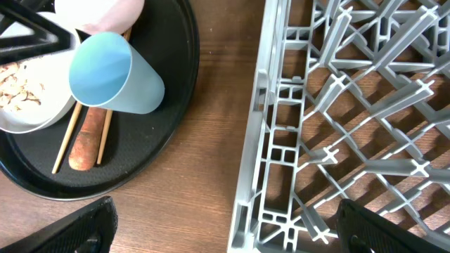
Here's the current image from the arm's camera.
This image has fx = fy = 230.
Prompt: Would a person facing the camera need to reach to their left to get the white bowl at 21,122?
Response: no

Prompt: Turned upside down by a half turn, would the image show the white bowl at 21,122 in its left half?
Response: no

